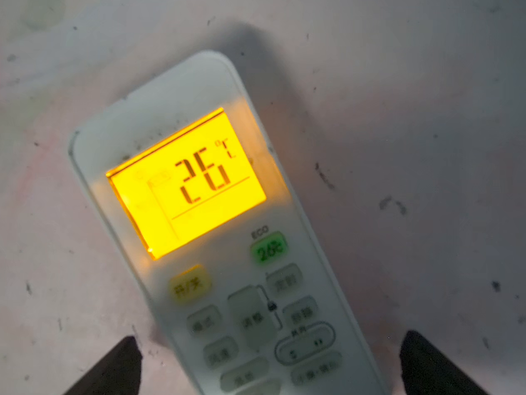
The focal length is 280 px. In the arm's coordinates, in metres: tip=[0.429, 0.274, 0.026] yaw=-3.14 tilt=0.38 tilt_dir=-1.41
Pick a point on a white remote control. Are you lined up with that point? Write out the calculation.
White remote control: at (177, 166)
Going straight down, the gripper lands at: (263, 349)
Offset right in the image ≈ -0.024 m
Offset up in the image ≈ 0.058 m
Image right, in the arm's axes = (cos(yaw), sin(yaw)) = (cos(-3.14), sin(-3.14)) = (-1.000, -0.002)
Image up, in the arm's axes = (-sin(yaw), cos(yaw)) = (0.002, -1.000)
Move = offset right · image right + offset up · image up = -0.024 · (-1.000, -0.002) + 0.058 · (0.002, -1.000) = (0.024, -0.058) m
New position = tip + move = (0.429, 0.274) + (0.024, -0.058) = (0.453, 0.216) m
Length of the move = √(0.024² + (-0.058)²) = 0.063 m
Lined up (within 0.02 m)? 0.063 ≥ 0.02, so no
